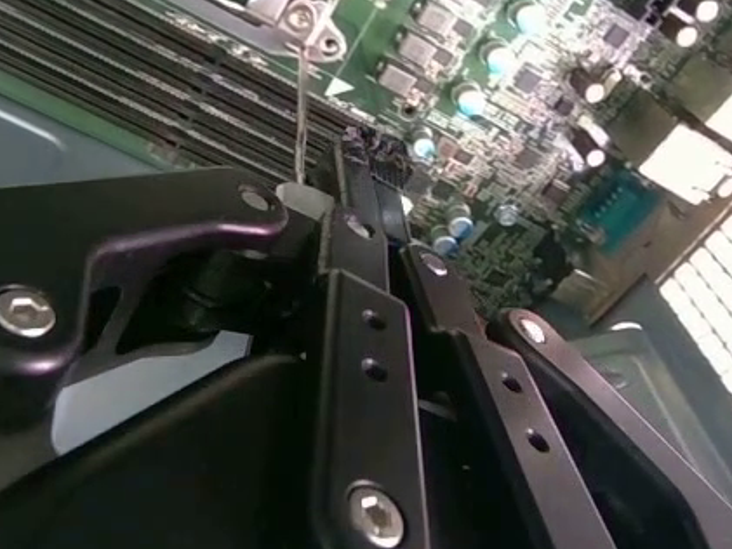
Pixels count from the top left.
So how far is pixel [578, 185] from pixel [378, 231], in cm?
13.2
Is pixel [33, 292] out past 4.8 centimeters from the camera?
yep
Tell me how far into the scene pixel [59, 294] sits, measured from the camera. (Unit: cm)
7.3
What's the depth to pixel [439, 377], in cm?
10.3
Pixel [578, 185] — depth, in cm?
23.6
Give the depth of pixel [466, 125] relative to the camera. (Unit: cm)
22.0
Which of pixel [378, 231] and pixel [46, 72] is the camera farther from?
pixel [46, 72]
